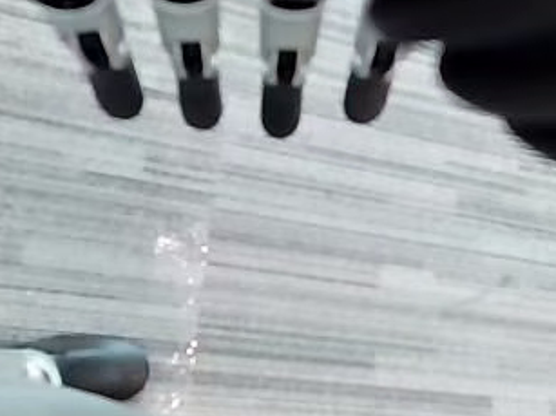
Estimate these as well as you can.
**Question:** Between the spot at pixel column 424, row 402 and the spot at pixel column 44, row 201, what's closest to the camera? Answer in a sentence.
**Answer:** Between the spot at pixel column 424, row 402 and the spot at pixel column 44, row 201, the lens is nearest to the spot at pixel column 44, row 201.

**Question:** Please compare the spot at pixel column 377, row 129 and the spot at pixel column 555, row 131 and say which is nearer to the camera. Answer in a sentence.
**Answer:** Out of the spot at pixel column 377, row 129 and the spot at pixel column 555, row 131, closest to the camera is the spot at pixel column 555, row 131.

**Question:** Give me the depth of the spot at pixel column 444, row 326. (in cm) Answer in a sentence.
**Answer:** Measured from the camera, the spot at pixel column 444, row 326 is 65.7 centimeters away.

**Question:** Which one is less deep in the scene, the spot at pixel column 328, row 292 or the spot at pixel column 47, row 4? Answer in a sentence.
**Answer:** In the comparison between the spot at pixel column 328, row 292 and the spot at pixel column 47, row 4, the closer to the camera is the spot at pixel column 47, row 4.

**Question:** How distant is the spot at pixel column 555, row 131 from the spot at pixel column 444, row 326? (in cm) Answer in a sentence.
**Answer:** The vector from the spot at pixel column 444, row 326 to the spot at pixel column 555, row 131 has a length of 58.6 centimeters.

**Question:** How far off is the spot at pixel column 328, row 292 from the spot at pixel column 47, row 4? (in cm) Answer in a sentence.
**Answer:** The distance separating the spot at pixel column 47, row 4 and the spot at pixel column 328, row 292 is roughly 49.3 centimeters.

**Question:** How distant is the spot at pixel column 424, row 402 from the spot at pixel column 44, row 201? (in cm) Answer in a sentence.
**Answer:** The distance of the spot at pixel column 44, row 201 from the spot at pixel column 424, row 402 is about 47.9 centimeters.

